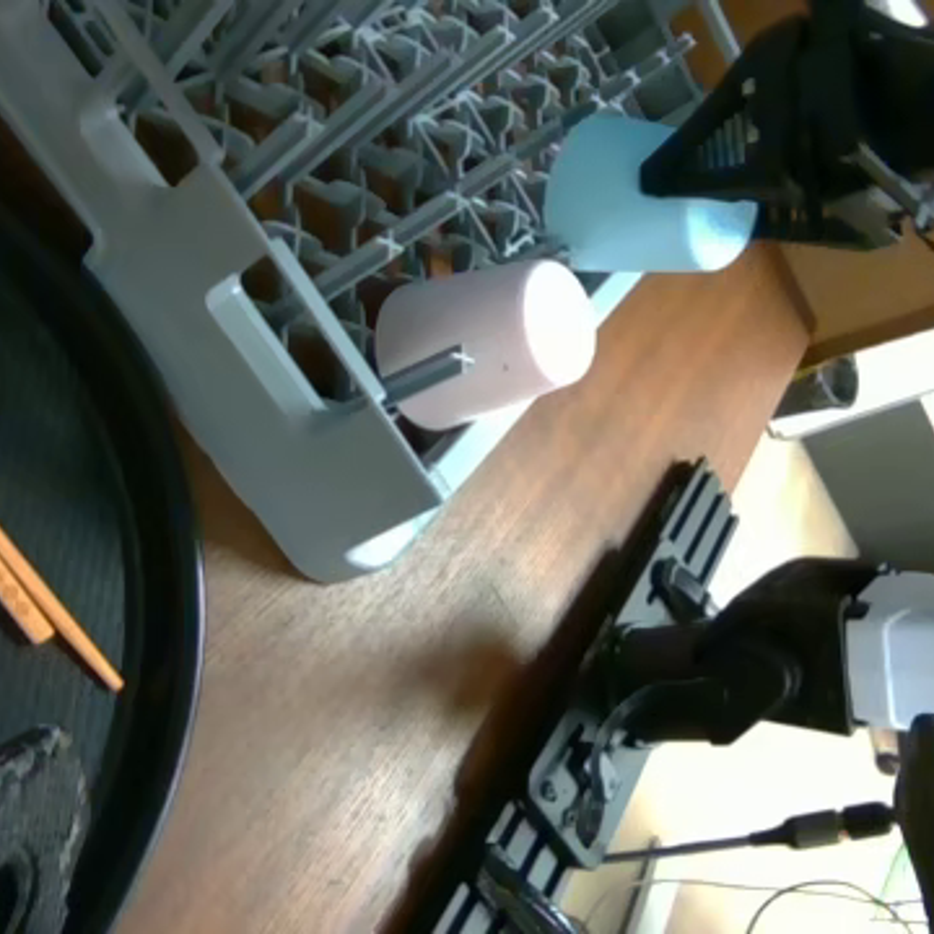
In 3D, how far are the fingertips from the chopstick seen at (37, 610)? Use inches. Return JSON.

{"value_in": 10.0}

